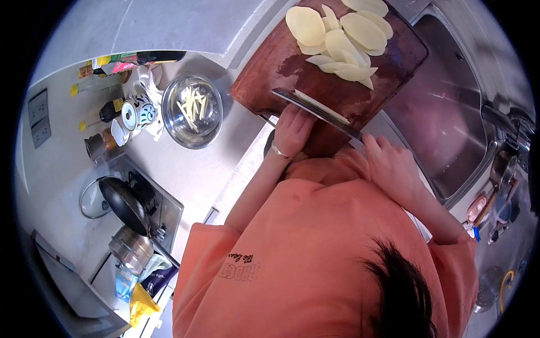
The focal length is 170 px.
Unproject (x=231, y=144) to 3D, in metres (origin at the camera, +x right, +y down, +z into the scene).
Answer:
(-0.120, -0.073, 0.428)

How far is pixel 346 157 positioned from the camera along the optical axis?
1.162 ft

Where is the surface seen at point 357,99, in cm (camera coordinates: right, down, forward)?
(15.5, -14.5, 29.4)

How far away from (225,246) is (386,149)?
11.71 inches

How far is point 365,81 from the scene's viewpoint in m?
0.265

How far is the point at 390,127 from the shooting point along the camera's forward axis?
340 mm

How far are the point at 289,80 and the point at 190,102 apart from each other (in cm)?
25.7

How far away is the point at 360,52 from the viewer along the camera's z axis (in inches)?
9.21

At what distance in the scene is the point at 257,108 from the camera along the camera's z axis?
34.0 centimetres

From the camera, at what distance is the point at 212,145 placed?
439 millimetres

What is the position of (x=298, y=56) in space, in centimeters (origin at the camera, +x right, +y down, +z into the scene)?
(3.7, -22.0, 27.3)

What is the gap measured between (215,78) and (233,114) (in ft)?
0.328

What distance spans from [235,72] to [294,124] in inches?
7.52

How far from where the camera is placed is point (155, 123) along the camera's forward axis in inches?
16.79

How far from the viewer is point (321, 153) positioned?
0.361 m

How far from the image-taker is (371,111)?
0.982ft
